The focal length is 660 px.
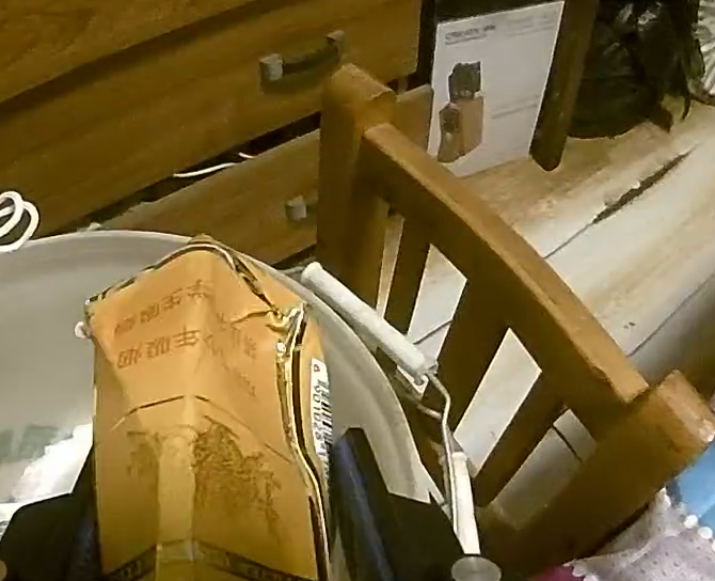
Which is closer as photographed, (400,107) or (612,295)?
(400,107)

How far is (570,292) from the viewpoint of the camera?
269mm

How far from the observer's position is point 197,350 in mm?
100

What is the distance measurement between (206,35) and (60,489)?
1.438ft

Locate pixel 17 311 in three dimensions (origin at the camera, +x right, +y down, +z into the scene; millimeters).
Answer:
(-151, 10, 266)

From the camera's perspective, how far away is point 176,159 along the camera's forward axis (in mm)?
673

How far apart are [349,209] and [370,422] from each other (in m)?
0.154

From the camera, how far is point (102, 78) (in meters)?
0.546

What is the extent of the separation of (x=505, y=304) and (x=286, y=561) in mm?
212

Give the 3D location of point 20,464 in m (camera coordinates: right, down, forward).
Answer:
(-0.189, 0.101, 0.330)

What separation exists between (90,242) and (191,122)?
427 millimetres

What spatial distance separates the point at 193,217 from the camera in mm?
723

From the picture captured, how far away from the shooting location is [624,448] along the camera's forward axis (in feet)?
0.773

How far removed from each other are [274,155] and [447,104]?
289 mm

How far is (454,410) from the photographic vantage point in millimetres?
362

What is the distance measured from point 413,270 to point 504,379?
1.597 feet

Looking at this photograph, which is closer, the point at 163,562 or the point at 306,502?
the point at 163,562

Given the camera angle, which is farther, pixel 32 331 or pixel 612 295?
pixel 612 295

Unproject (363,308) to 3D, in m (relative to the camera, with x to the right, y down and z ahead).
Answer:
(0.002, 0.007, 0.252)

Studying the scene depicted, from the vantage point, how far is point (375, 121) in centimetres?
32.1

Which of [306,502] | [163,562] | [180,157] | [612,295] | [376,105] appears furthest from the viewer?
[612,295]

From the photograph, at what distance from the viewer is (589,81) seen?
3.186 feet

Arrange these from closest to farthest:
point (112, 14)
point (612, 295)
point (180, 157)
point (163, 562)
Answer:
point (163, 562) < point (112, 14) < point (180, 157) < point (612, 295)
